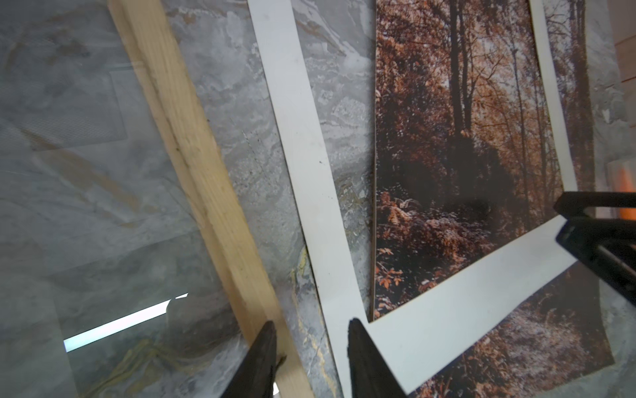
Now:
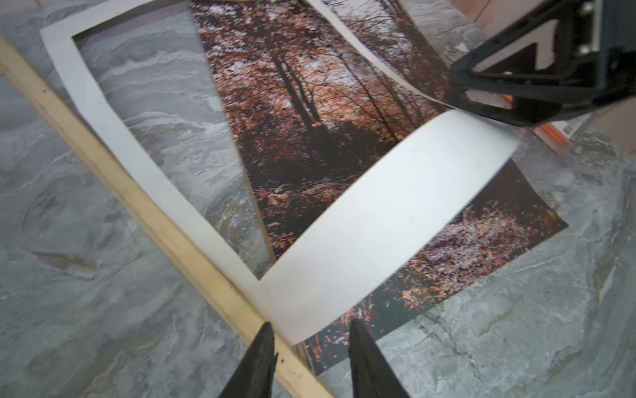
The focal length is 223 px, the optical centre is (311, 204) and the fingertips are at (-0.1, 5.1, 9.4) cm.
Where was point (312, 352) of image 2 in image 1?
out of view
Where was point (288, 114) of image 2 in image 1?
[441, 99]
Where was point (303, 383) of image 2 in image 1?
out of view
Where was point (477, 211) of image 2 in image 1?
[557, 316]
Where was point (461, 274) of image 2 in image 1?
[528, 382]
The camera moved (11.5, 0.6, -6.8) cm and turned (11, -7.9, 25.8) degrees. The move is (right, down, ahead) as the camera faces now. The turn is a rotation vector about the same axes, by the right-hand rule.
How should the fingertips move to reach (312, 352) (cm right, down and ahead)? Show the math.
In image 1: out of view, so can't triangulate
Depth ≈ 17.2 cm
Right of the camera ≈ 0.1 cm
Down from the camera ≈ 10.6 cm
Offset = (right, down, depth) − fingertips = (0.1, 10.6, 17.2) − (-0.1, 5.1, 9.4) = (0.2, 5.5, 7.8) cm
Between the fingers? no
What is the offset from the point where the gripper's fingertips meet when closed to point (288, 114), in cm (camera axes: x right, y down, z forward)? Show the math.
In image 1: (441, 99)
Lens distortion: small
Corrected for the turn = (441, 99) rotated by (-11, 7.9, -25.8) degrees = (420, 90)
Disparity in x = 420 − 288 = 132 px
Pixels from centre = 420 − 311 = 109 px
Depth = (focal length × move right − pixels from centre × move ahead) / disparity = (223 × 11.5 − 109 × (-6.8)) / 132 = (2564.5 − (-741.2)) / 132 = 3305.7 / 132 = 25.0 cm
Right of the camera ≈ -2.6 cm
Down from the camera ≈ -9.4 cm
Offset = (right, down, depth) − fingertips = (-2.6, -9.4, 25.0) − (-0.1, 5.1, 9.4) = (-2.5, -14.5, 15.6) cm
Between the fingers? no
